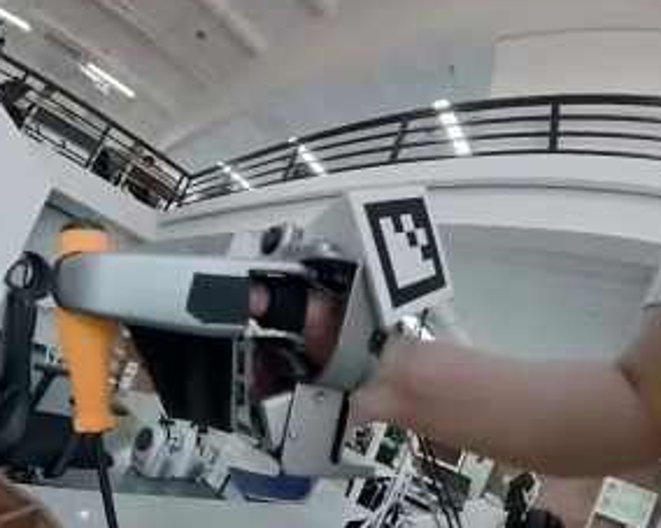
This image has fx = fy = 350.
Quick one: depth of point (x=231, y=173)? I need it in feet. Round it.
15
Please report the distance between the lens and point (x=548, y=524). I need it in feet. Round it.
6
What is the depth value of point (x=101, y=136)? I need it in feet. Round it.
15
